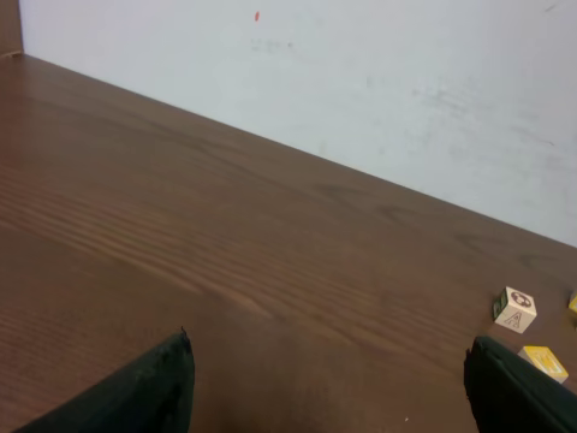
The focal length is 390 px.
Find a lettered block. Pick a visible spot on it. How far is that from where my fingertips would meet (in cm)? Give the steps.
Where the fingertips would meet: at (327, 355), depth ≈ 9.5 cm
Lettered block: at (513, 306), depth ≈ 38.5 cm
Ahead = object depth - fingertip depth = 38.5 - 9.5 = 29.0 cm
Right of the fingertips ≈ 18.2 cm
Down from the fingertips ≈ 5.4 cm
Distance = √(ahead² + right² + down²) = √(29.0² + 18.2² + 5.4²) = 34.7 cm
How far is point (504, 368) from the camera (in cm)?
7.8
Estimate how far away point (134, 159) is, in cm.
44.7
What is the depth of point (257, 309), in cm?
32.1
